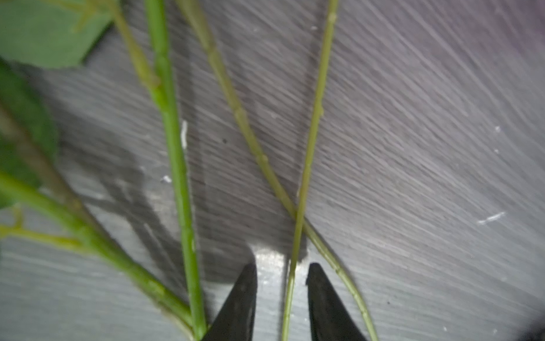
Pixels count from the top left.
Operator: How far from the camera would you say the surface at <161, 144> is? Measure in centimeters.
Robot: 7.3 centimeters
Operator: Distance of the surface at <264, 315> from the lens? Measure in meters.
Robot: 0.105 meters
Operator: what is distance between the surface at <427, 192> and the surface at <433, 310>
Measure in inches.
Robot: 3.5 inches
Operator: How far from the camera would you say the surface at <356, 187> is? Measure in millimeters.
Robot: 95 millimeters
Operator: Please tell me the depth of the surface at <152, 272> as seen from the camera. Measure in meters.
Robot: 0.086 meters
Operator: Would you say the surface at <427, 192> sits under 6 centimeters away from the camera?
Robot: no
